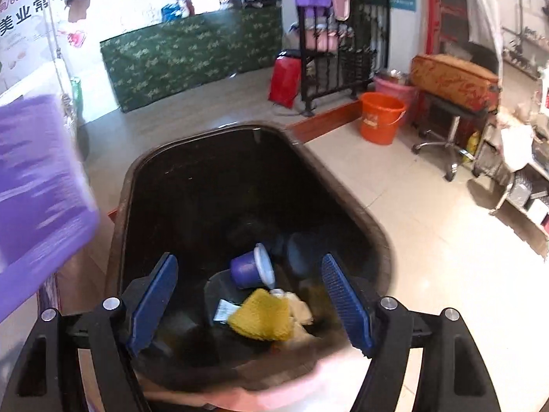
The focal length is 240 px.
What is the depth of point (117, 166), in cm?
116.6
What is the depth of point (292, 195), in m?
0.285
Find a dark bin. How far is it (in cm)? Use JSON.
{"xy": [201, 198], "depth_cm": 35.7}
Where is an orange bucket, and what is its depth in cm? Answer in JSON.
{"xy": [383, 112], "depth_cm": 110.9}
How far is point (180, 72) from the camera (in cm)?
187.6
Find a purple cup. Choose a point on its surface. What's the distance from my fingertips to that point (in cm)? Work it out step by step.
Where the fingertips would meet: at (253, 262), depth ~ 12.9 cm
Purple cup: at (251, 269), depth ~ 40.3 cm
Forward = object depth - fingertip depth = 40.3 - 12.9 = 27.4 cm
Right of the fingertips ~ -0.2 cm
Down from the fingertips ~ 9.0 cm
Straight-line distance = sqrt(forward**2 + right**2 + down**2) = sqrt(27.4**2 + (-0.2)**2 + 9.0**2) = 28.8 cm
